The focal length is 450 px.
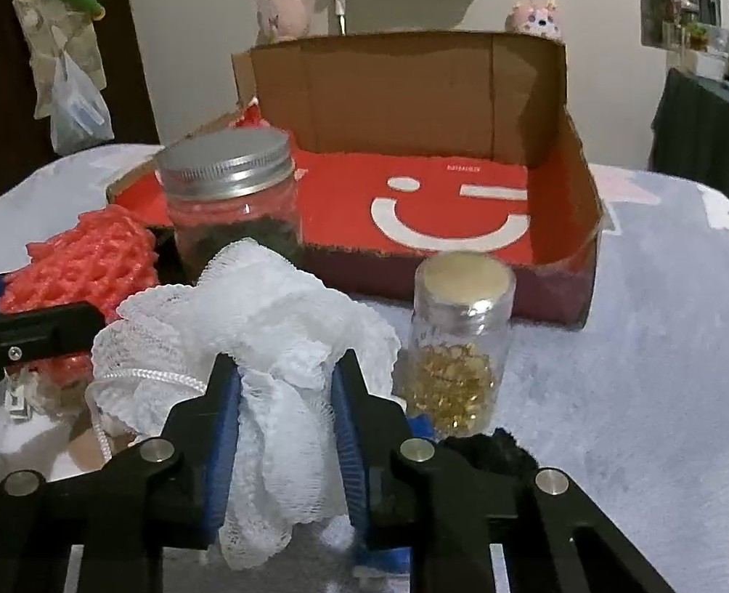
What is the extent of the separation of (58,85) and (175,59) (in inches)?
20.13

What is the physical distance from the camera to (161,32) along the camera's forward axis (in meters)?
1.319

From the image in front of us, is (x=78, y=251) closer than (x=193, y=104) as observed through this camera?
Yes

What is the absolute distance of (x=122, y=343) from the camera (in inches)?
4.53

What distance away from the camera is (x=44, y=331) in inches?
4.72

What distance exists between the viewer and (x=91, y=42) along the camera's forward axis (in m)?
1.120

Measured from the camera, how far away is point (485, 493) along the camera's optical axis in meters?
0.075

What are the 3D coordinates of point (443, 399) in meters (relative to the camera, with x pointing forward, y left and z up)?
(0.186, -0.034, -0.044)

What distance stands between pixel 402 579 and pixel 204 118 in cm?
167.6

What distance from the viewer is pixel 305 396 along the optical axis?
4.15 inches

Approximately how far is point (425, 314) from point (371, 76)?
0.364 m

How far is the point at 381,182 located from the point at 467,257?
0.857 feet

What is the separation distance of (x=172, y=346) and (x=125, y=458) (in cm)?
4.5

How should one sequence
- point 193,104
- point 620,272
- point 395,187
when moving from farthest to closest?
point 193,104, point 395,187, point 620,272

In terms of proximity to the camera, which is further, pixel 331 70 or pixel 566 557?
pixel 331 70

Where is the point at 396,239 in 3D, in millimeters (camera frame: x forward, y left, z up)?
(336, -24, 42)

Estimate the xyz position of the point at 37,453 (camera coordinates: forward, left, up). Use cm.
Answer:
(18.3, 16.9, -9.1)

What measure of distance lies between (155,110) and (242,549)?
71.80 inches

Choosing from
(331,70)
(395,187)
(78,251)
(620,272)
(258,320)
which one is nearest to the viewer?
(258,320)

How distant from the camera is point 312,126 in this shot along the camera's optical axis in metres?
0.498

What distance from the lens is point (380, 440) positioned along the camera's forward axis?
0.085 m

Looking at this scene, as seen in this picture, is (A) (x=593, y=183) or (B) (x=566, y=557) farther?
(A) (x=593, y=183)

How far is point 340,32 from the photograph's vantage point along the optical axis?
1133mm
